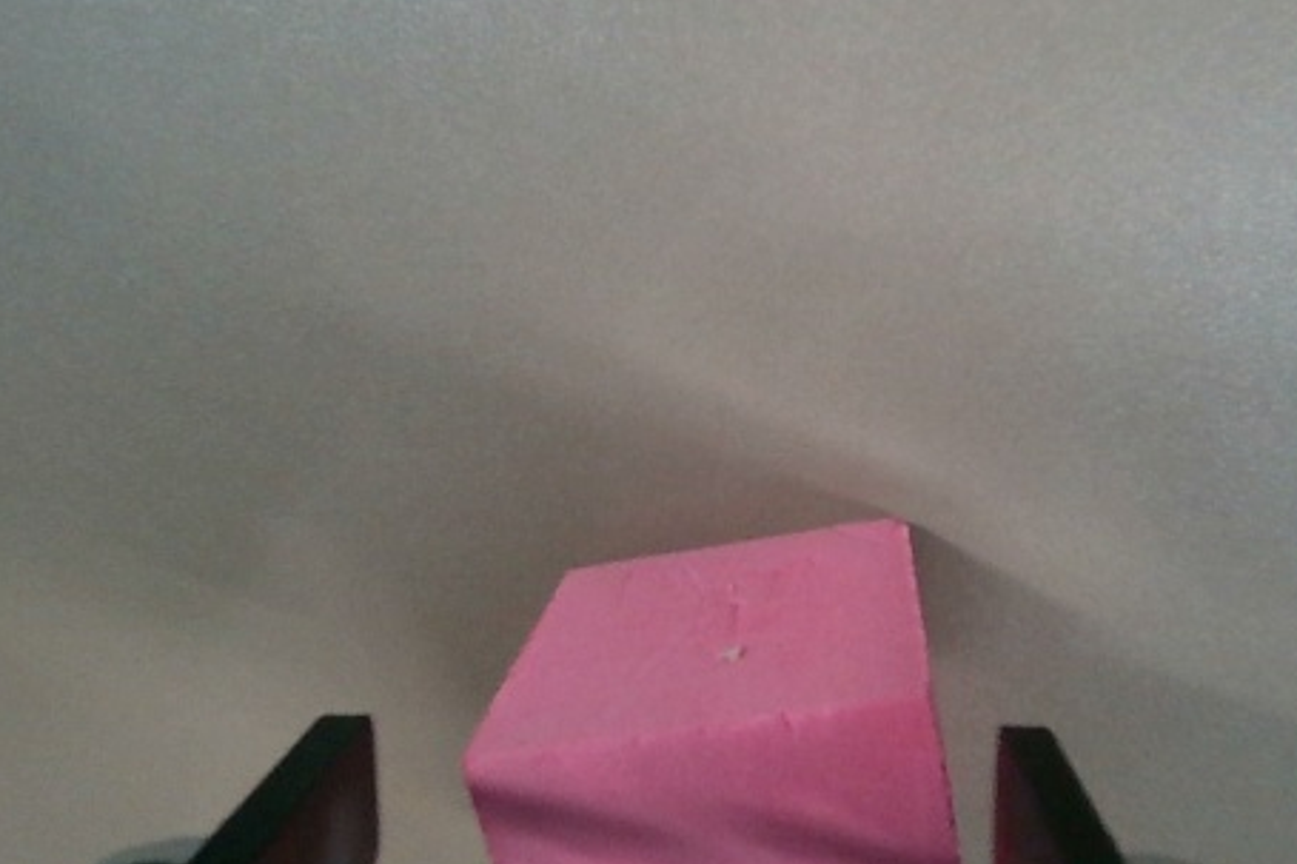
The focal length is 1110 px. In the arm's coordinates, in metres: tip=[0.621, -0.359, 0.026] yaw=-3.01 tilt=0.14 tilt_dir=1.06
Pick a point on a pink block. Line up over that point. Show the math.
Pink block: at (705, 762)
Spot straight below the gripper: (686, 786)
Gap right in the image ~ 0.007 m
Gap up in the image ~ 0.020 m
Image right, in the arm's axes = (cos(yaw), sin(yaw)) = (cos(-3.01), sin(-3.01)) = (-0.991, -0.131)
Image up, in the arm's axes = (-sin(yaw), cos(yaw)) = (0.131, -0.991)
Move = gap right * image right + gap up * image up = 0.007 * (-0.991, -0.131) + 0.020 * (0.131, -0.991) = (-0.004, -0.021) m
New position = tip + move = (0.621, -0.359) + (-0.004, -0.021) = (0.617, -0.380) m
Distance to move = sqrt((-0.004)**2 + (-0.021)**2) = 0.021 m
Lined up to begin with (within 0.02 m)? 0.021 >= 0.02, so no
